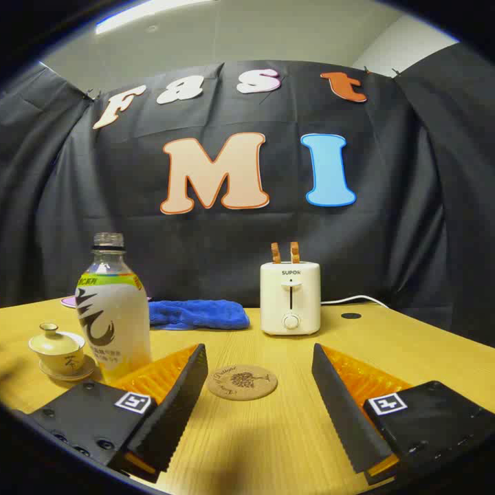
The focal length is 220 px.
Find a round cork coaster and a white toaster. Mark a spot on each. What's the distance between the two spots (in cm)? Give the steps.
Round cork coaster: pixel (241, 382), depth ~ 29.2 cm
White toaster: pixel (287, 279), depth ~ 51.2 cm
Difference in the image plane ~ 18.5 cm
Depth difference = 51.2 - 29.2 = 22.0 cm
Distance = sqrt(difference in the image plane**2 + depth difference**2) = sqrt(18.5**2 + 22.0**2) = 28.7 cm
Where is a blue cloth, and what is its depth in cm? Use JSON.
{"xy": [174, 315], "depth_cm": 56.9}
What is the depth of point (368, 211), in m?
0.868
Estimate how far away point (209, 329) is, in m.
0.566
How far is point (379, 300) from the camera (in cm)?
85.2
